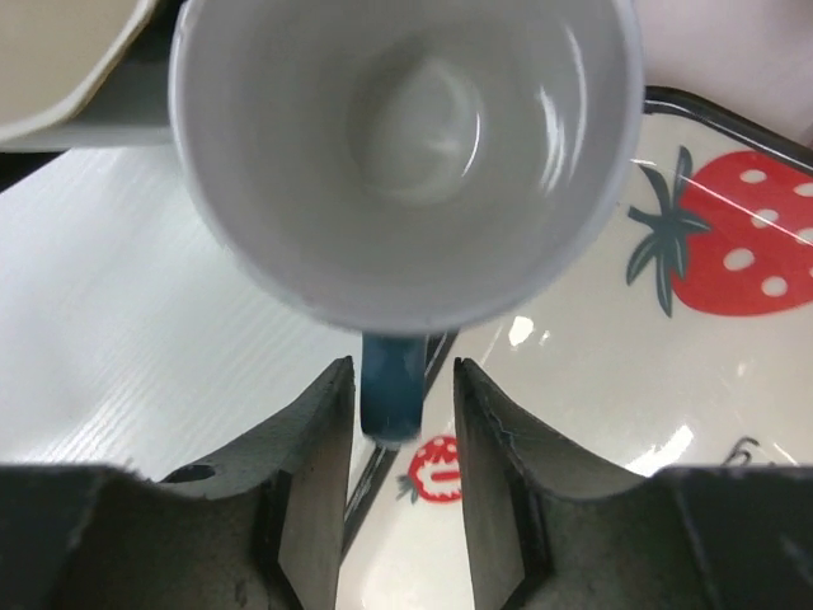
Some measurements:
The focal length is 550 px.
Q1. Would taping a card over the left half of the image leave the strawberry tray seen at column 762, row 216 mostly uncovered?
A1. yes

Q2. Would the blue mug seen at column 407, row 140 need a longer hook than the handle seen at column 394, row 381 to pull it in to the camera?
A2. yes

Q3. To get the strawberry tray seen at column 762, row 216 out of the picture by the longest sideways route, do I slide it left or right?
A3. left

